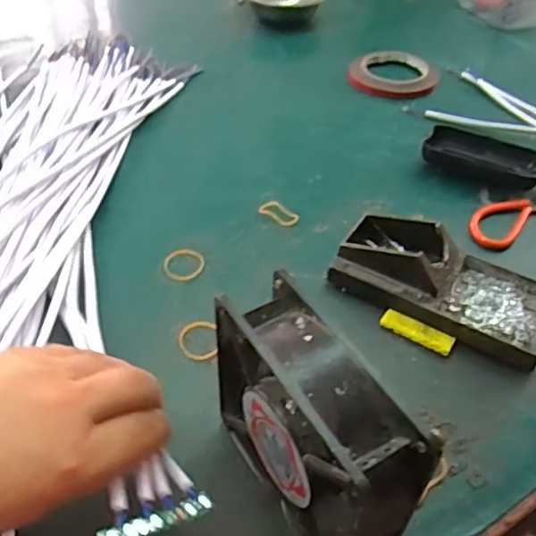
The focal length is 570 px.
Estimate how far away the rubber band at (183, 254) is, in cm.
45.3
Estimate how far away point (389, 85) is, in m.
0.687
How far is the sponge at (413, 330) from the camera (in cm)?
40.7
